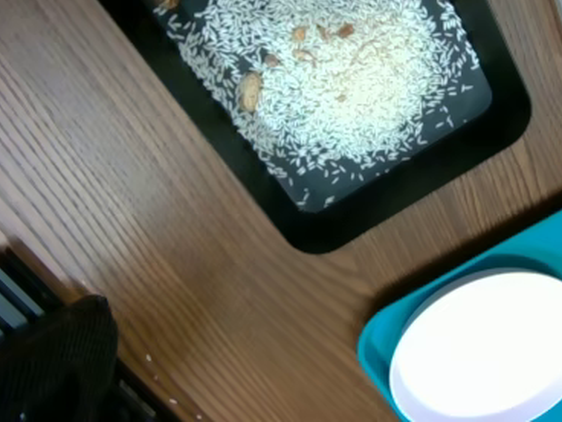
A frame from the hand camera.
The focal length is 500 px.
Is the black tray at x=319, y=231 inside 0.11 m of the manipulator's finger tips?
no
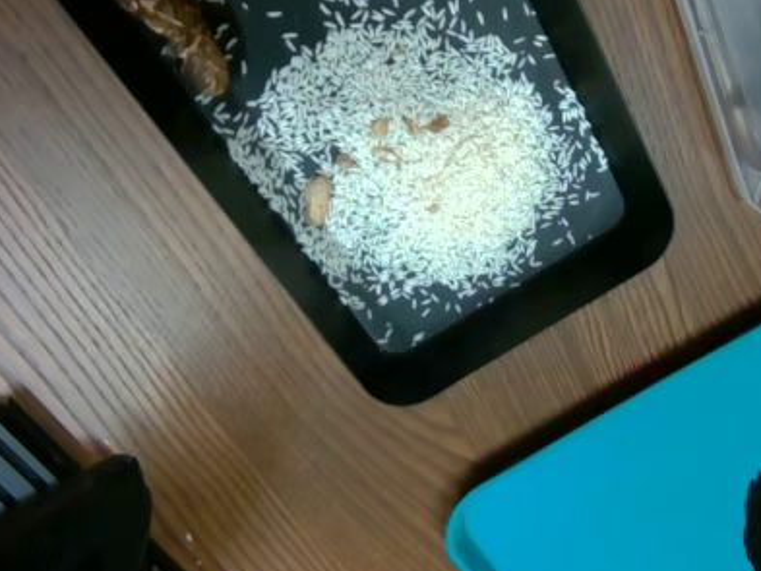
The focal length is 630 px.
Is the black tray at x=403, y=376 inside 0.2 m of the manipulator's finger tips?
no
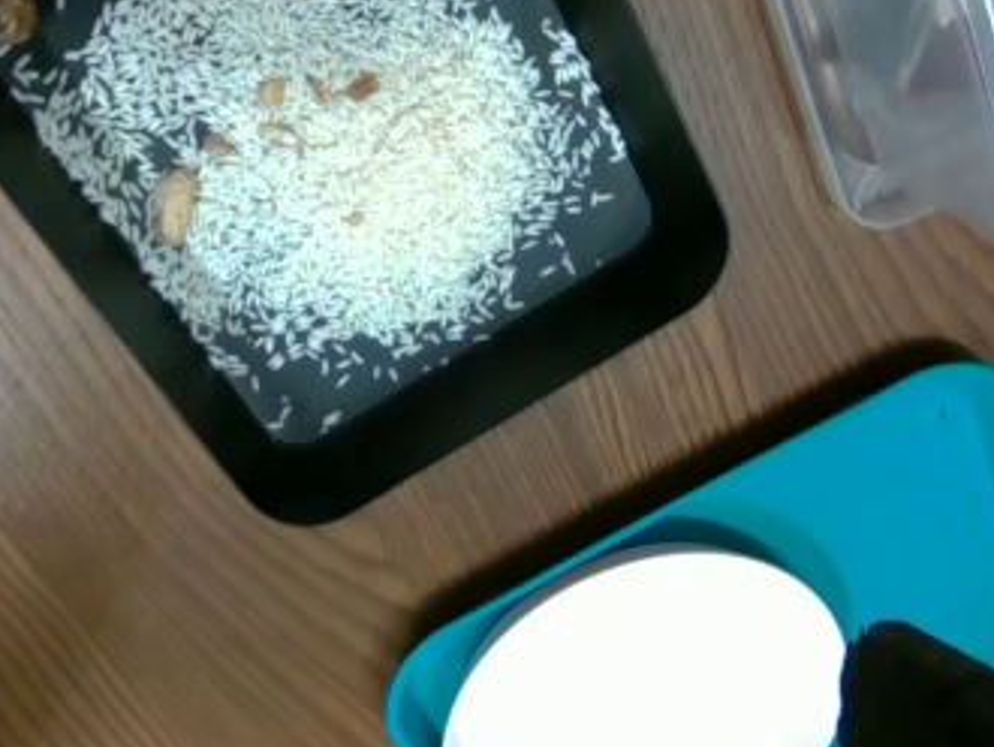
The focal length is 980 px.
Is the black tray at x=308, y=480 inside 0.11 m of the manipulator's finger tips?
no
